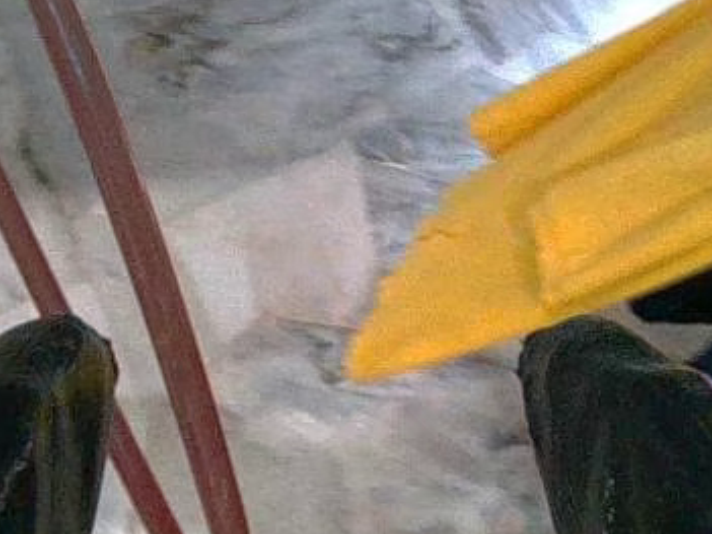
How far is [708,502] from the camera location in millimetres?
63

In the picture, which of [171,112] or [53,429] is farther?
[171,112]

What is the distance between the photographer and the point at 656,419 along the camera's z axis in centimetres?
7.1

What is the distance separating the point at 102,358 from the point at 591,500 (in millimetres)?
57

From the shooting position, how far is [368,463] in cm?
100.6

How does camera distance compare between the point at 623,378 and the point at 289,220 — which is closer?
the point at 623,378

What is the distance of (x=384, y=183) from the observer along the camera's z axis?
4.164 ft

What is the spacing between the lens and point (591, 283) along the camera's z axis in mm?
636

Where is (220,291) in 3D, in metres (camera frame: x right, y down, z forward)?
(-0.169, 0.032, 1.011)

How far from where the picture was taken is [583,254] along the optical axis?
663 millimetres

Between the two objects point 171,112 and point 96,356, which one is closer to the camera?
point 96,356

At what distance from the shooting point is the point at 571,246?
675 mm

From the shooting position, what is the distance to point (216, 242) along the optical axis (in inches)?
41.06

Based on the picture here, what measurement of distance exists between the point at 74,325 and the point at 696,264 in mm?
552

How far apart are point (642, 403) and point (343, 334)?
1018 mm

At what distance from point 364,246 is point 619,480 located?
1107 mm

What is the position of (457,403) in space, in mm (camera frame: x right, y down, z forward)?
(141, 190, 1136)

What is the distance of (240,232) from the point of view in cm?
107.4

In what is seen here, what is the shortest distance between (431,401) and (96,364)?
104.1 cm

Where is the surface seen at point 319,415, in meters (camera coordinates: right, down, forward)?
(-0.045, 0.184, 1.003)
